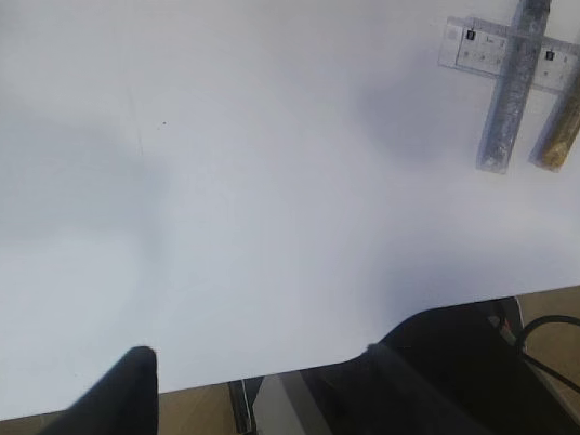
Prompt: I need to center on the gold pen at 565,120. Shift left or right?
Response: right

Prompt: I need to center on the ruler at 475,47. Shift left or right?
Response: right

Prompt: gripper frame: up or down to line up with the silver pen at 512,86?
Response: up

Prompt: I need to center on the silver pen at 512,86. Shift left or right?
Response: right

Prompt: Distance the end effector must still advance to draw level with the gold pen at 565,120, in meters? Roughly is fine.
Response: 0.23 meters

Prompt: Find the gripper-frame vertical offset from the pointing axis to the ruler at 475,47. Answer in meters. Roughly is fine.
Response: 0.07 meters up

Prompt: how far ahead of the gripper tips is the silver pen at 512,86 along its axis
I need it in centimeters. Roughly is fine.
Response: 24 centimeters

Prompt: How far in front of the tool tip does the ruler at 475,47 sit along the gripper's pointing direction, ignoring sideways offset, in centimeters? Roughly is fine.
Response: 25 centimeters

